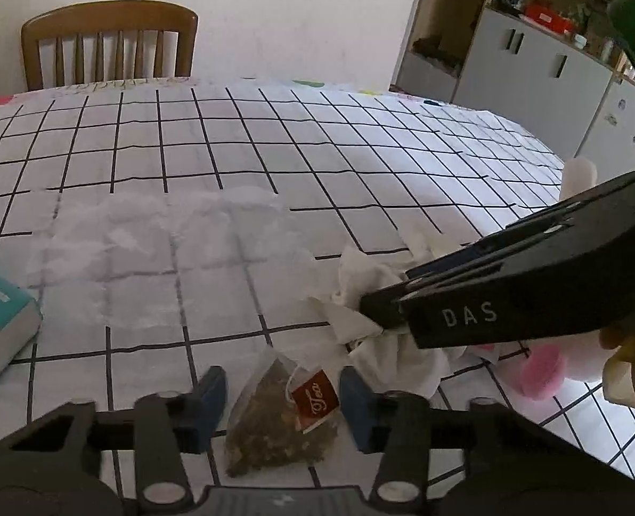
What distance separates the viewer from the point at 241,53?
103.1 centimetres

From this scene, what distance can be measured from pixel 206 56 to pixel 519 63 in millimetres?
1849

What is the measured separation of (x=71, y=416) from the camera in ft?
0.250

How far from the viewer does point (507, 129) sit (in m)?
0.560

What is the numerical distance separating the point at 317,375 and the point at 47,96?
41.5cm

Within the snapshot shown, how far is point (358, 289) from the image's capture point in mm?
199

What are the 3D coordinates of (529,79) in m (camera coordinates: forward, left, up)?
(1.887, -1.228, 1.024)

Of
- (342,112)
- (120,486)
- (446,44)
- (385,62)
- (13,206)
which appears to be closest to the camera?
(120,486)

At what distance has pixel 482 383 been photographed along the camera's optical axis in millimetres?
195

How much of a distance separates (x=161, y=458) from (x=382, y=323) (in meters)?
0.135

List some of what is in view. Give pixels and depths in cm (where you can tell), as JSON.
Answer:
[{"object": "checkered tablecloth", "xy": [233, 138], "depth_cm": 32.5}, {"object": "pyramid tea bag", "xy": [270, 421], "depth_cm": 14.4}, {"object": "thin see-through sheet", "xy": [159, 250]}]

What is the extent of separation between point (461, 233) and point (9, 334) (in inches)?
11.76

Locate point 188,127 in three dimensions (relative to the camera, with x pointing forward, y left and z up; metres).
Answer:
(0.325, 0.111, 0.116)

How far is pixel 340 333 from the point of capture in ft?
0.625

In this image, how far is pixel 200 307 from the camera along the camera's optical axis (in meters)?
0.191

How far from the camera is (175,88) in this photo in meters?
0.386

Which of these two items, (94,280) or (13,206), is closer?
(94,280)

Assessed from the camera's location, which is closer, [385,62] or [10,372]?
[10,372]
